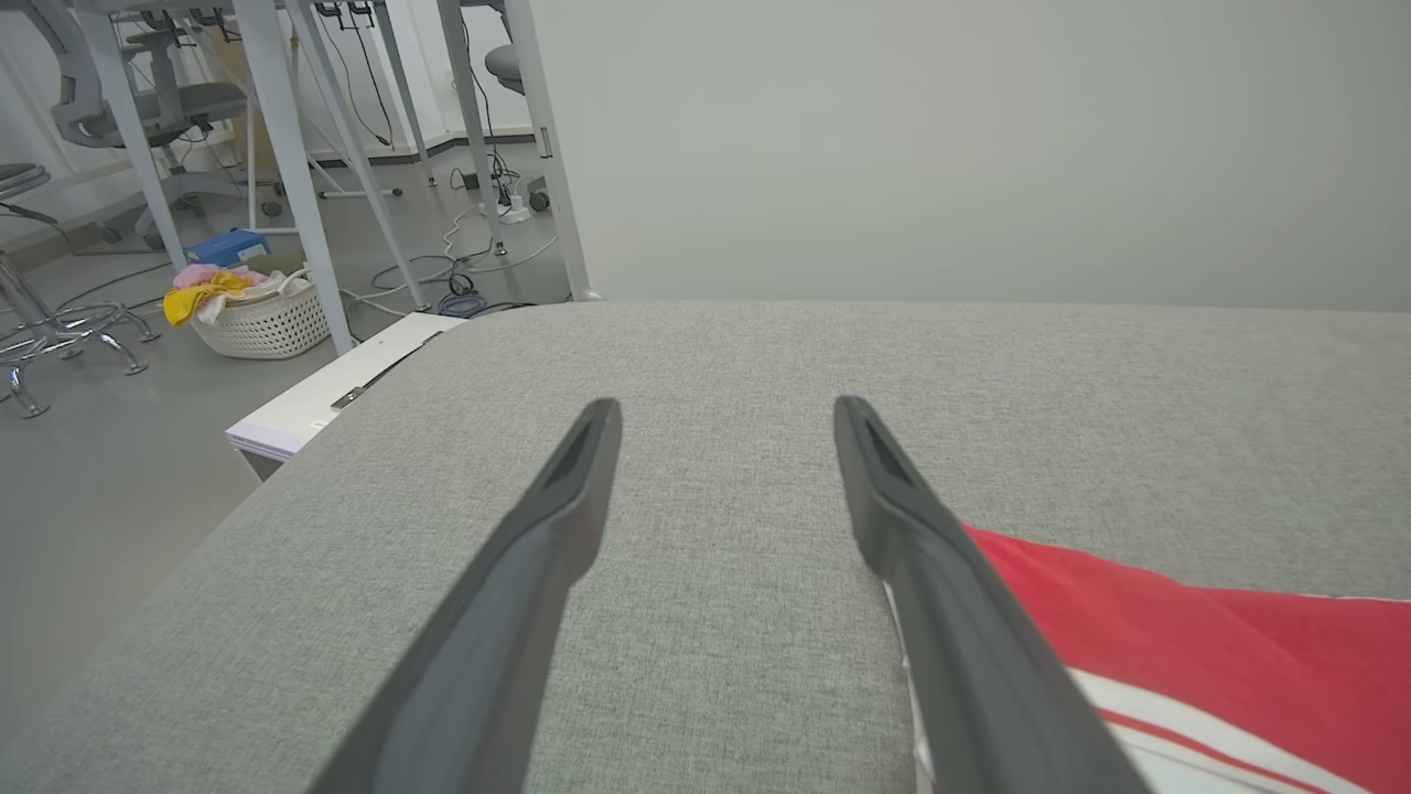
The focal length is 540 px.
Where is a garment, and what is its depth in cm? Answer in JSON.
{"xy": [183, 301], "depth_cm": 107.8}
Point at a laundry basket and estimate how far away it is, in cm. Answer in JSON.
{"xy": [271, 326], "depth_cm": 114.9}
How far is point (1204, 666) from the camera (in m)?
0.163
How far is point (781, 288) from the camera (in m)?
0.693
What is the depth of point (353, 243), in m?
1.855
